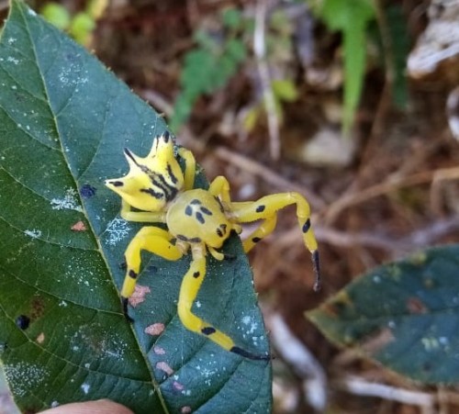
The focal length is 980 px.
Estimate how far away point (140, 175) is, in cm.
8.4
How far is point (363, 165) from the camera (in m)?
0.132
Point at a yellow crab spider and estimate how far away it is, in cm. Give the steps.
Location: (193, 225)
Opposite edges: (125, 153), (316, 289)
Apparent span = √((316 - 125)² + (289 - 153)²) = 234 px
Physical span ≈ 2.1 cm
Depth = focal length · physical span / apparent span = 980 · 2.1 / 234 = 8.8 cm
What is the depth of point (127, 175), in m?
0.082
